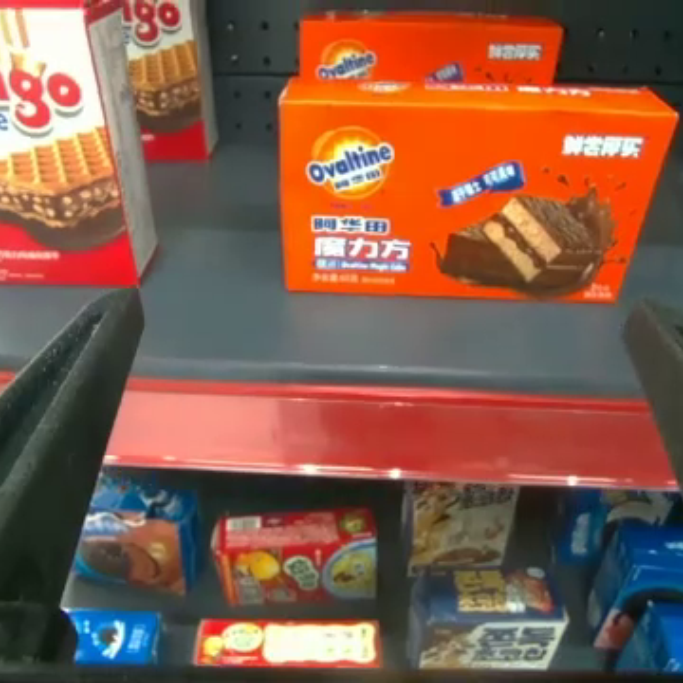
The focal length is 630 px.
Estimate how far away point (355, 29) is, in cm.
39.7
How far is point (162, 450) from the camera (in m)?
0.279
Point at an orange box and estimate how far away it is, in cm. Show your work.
Location: (467, 188)
Edge pixels: (280, 184), (650, 196)
Size in pixels = sqrt((650 - 280)^2 + (196 - 184)^2) = 370 px
Actual size ≈ 16.7 cm
Depth = focal length * actual size / size in pixels = 630 * 16.7 / 370 = 28.4 cm
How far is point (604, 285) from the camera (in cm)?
31.2
